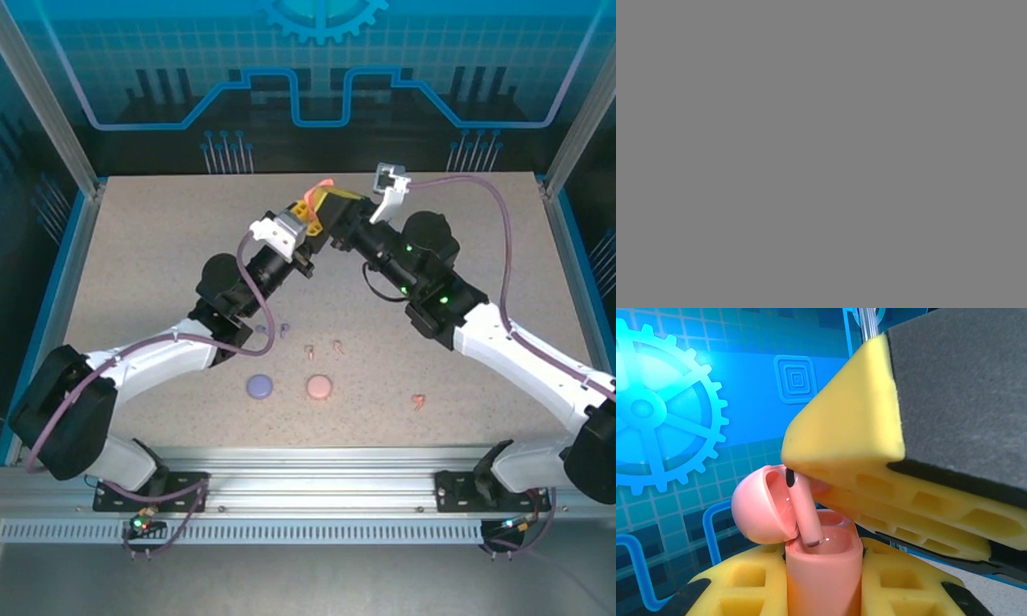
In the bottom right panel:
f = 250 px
The longest visible dimension of the coral earbud at x=806, y=520 is twenty-one millimetres.
The range from the camera to the coral earbud at x=806, y=520 is sixty-seven millimetres.
